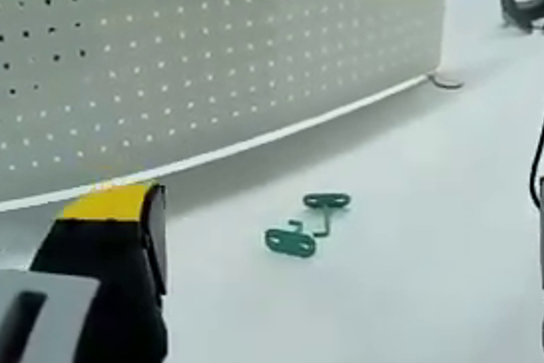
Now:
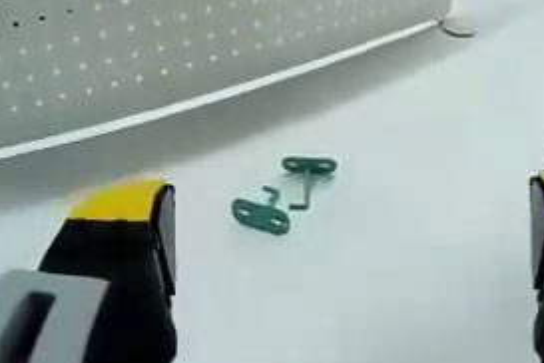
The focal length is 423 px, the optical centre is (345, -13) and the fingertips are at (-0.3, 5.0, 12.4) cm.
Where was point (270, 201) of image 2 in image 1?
[296, 230]
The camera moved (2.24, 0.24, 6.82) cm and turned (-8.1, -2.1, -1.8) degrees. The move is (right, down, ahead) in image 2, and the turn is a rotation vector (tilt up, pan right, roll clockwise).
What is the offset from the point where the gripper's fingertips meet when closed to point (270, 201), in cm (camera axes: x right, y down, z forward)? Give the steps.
Same point in image 1: (296, 230)
Lens distortion: too large to triangulate
Depth by eye ≈ 29.3 cm
Right of the camera ≈ -5.8 cm
Down from the camera ≈ 16.5 cm
From the fingertips = (right, down, depth) − fingertips = (-5.8, 16.5, 29.3) − (-0.3, 5.0, 12.4) = (-5.5, 11.5, 16.9) cm
Would closing now pinch that exact spot? no
